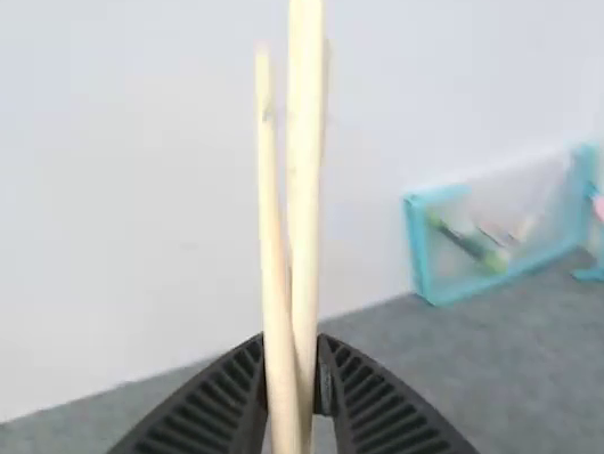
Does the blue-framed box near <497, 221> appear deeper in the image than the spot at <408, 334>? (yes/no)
Yes
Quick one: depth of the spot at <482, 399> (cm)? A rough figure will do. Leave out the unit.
42
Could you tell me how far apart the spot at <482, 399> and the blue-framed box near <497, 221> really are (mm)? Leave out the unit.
233
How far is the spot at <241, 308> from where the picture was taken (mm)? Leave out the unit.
510
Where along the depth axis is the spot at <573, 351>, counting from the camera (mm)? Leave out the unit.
457
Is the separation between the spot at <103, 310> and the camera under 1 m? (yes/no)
Yes
